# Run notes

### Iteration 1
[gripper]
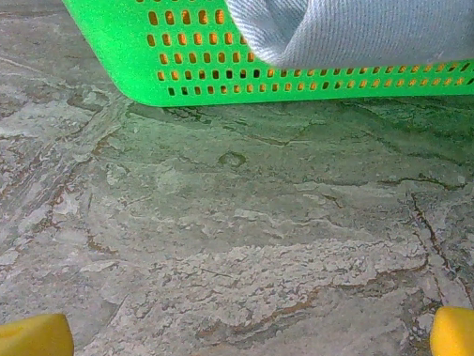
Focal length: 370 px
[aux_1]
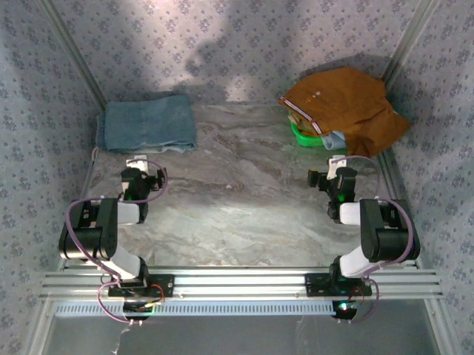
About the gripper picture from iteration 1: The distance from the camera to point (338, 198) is 0.185 metres.

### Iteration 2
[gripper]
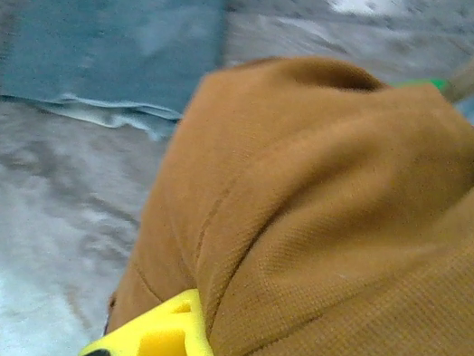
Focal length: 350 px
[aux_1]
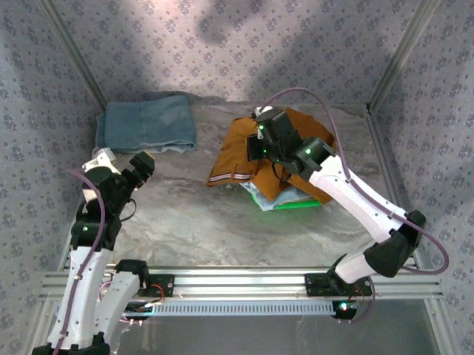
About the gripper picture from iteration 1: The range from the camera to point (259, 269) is 0.161 metres.
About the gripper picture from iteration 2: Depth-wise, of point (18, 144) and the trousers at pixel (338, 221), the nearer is the trousers at pixel (338, 221).

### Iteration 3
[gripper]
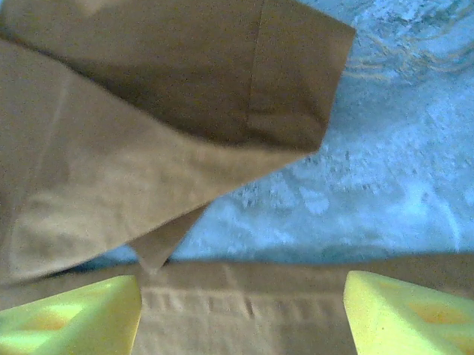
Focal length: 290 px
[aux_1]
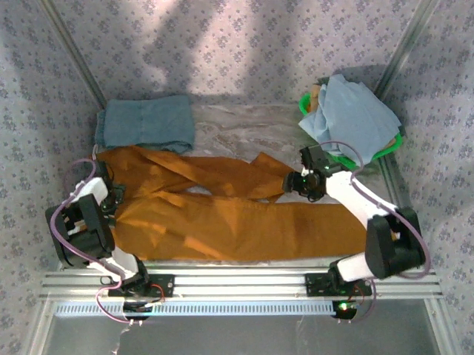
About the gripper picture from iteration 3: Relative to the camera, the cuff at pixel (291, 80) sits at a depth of 0.128 metres.
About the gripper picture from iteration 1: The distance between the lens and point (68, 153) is 0.206 metres.
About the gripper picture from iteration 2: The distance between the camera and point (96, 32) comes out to 0.558 metres.
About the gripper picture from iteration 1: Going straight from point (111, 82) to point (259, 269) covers 0.162 metres.
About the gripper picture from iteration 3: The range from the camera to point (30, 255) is 0.166 metres.
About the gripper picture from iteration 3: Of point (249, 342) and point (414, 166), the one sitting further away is point (249, 342).
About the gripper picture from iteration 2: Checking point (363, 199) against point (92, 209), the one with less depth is point (363, 199).
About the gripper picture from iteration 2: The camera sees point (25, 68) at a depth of 0.540 metres.
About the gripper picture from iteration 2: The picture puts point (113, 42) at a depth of 0.545 metres.
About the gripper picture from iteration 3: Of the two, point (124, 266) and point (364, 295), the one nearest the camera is point (364, 295).
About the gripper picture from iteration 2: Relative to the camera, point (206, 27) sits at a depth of 0.523 metres.
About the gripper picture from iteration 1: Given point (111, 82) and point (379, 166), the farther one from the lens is point (111, 82).
